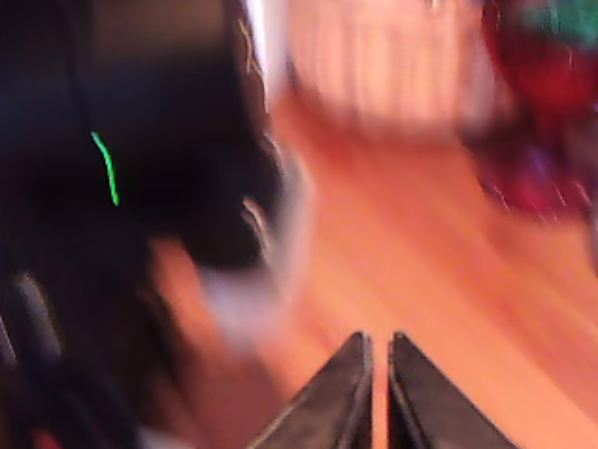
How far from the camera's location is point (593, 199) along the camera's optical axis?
61.2 cm

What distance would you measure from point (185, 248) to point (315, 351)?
0.894 ft

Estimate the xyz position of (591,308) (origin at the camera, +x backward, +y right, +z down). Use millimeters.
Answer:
(-550, 190, 55)

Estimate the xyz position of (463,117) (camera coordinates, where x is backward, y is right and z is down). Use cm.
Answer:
(-65.7, 12.8, -8.3)

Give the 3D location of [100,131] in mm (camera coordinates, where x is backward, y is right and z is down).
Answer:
(-238, -54, -26)

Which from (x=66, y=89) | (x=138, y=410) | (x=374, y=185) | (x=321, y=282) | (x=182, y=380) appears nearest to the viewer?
(x=66, y=89)

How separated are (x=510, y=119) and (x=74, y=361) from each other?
0.481 metres

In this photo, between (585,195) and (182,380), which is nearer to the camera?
(182,380)

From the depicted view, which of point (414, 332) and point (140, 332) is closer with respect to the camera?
point (140, 332)

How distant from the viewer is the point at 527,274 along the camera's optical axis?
574 millimetres

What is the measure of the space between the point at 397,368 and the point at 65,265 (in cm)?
17.4

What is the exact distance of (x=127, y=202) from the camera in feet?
0.859

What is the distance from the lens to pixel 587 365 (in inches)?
20.29

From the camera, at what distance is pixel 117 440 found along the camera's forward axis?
0.946 ft

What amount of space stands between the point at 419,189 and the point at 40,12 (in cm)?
44.3

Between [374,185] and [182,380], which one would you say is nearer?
[182,380]

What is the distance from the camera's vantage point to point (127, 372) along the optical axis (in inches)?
11.68

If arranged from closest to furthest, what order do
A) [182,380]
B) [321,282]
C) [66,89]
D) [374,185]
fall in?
[66,89] → [182,380] → [321,282] → [374,185]

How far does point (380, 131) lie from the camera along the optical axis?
2.239ft

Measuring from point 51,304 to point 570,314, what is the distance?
0.374 m

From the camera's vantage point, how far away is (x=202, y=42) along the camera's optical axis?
8.93 inches

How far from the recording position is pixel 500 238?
600 millimetres

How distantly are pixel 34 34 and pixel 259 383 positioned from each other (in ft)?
1.034
